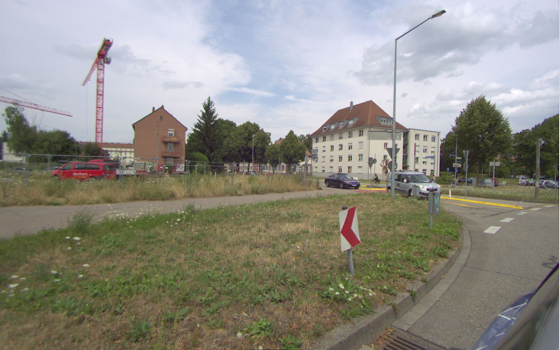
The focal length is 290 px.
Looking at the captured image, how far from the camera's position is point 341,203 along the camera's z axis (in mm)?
13301

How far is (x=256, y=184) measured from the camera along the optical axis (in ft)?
61.0

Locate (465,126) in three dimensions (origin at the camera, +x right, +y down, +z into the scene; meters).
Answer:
(24.53, -5.60, 37.40)

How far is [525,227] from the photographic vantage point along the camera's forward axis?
8.26 meters

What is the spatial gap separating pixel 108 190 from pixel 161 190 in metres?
2.44

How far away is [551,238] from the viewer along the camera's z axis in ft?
22.5

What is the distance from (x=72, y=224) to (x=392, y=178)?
54.0 feet

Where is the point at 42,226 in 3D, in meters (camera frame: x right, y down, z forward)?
(-5.93, 1.34, 7.36)

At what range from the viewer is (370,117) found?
2532 inches

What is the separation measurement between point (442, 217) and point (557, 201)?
1490 centimetres

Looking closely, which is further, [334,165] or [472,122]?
[334,165]

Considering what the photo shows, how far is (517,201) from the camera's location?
57.4ft

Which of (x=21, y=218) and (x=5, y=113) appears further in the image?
(x=5, y=113)

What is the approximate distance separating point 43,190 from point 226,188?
833cm

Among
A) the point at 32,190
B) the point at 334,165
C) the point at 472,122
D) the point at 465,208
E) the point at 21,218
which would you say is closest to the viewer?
the point at 21,218

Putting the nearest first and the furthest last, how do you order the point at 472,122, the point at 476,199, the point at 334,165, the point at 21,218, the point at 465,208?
1. the point at 21,218
2. the point at 465,208
3. the point at 476,199
4. the point at 472,122
5. the point at 334,165

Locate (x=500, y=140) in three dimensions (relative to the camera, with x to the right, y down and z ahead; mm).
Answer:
(28453, -3797, 36639)

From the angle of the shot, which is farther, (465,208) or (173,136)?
(173,136)

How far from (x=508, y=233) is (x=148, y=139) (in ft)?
189

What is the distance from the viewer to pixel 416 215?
9.19m

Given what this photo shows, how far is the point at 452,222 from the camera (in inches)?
310

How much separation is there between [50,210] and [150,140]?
49.8 meters

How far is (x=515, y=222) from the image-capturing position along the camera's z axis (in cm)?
917
